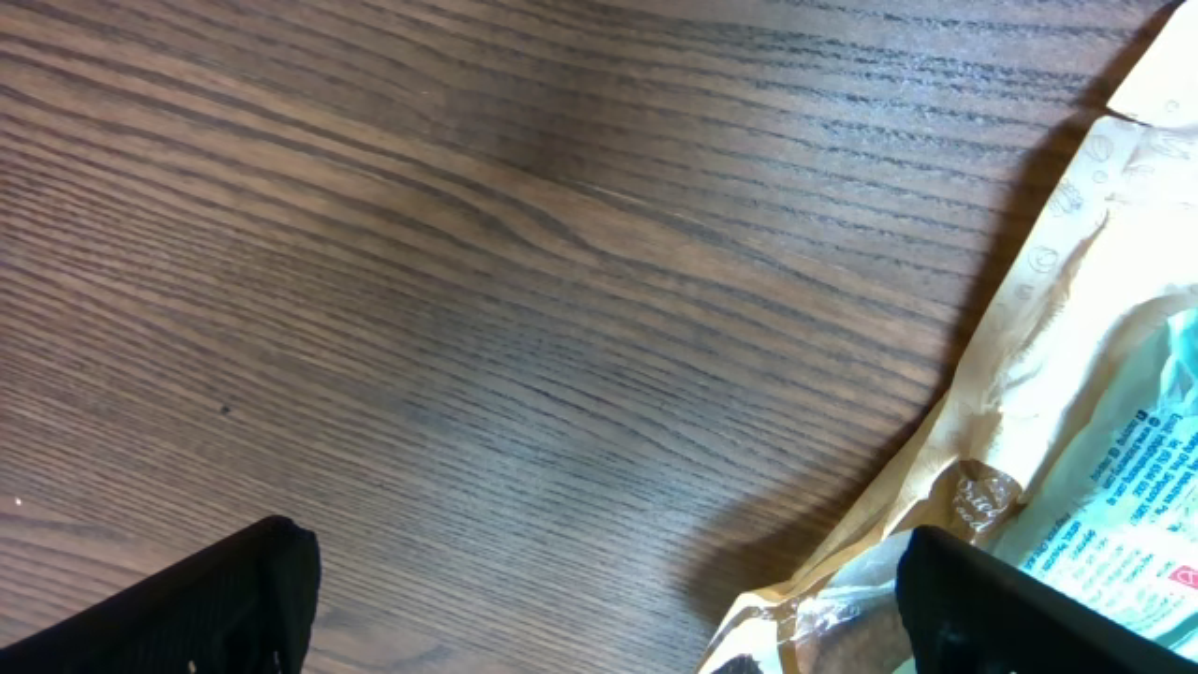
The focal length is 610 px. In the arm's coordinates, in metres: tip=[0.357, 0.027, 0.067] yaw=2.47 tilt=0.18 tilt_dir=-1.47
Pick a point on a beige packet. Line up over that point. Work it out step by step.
Beige packet: pixel (1105, 270)
Going straight down, the gripper lands at: (633, 377)
Offset right in the image ≈ 0.100 m
Offset up in the image ≈ 0.037 m
Image right, in the arm's axes = (cos(yaw), sin(yaw)) = (cos(2.47), sin(2.47)) = (-0.783, 0.622)
Image up, in the arm's axes = (-sin(yaw), cos(yaw)) = (-0.622, -0.783)
Move = offset right × image right + offset up × image up = 0.100 × (-0.783, 0.622) + 0.037 × (-0.622, -0.783) = (-0.101, 0.033) m
New position = tip + move = (0.357, 0.027) + (-0.101, 0.033) = (0.256, 0.060) m
Distance to move = √((-0.101)² + 0.033²) = 0.106 m
Lined up already (within 0.02 m)? 0.106 ≥ 0.02, so no
